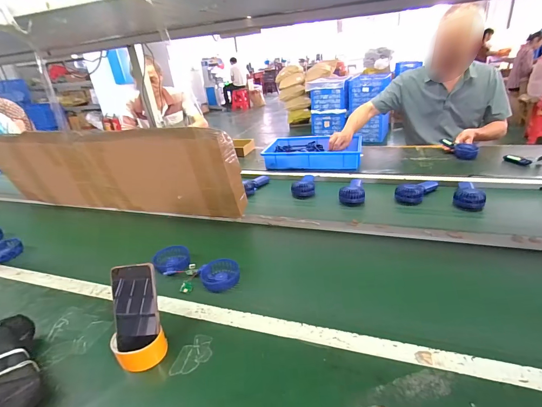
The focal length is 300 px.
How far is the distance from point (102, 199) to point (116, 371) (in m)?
0.733

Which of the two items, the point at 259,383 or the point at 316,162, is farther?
the point at 316,162

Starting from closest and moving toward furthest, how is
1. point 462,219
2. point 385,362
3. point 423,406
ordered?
point 423,406 → point 385,362 → point 462,219

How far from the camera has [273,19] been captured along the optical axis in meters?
1.002

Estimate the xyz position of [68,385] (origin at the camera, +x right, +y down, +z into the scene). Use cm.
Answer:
(-33.8, 30.3, 52.2)

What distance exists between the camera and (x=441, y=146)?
4.064ft

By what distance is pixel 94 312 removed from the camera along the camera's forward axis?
0.663 m

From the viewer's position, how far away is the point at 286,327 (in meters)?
0.567

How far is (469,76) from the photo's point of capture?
1.262 meters

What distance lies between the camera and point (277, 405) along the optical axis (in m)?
0.451

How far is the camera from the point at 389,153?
4.495ft

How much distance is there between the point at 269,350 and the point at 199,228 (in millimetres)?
585

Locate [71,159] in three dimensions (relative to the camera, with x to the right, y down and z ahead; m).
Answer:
(-0.639, -0.142, 1.002)

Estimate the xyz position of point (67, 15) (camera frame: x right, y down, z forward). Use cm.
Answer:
(-78.5, -72.8, 120.8)

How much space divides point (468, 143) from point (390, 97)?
1.326ft

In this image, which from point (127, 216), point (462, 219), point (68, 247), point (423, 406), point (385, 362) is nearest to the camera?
point (423, 406)

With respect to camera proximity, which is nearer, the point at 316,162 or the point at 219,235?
the point at 219,235

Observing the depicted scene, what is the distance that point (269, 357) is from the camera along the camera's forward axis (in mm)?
519

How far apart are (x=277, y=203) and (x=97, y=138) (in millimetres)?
602

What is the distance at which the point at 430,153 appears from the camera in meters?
1.230

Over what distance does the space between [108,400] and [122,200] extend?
0.710 meters

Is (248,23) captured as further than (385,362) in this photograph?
Yes

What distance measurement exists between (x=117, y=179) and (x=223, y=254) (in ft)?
1.367
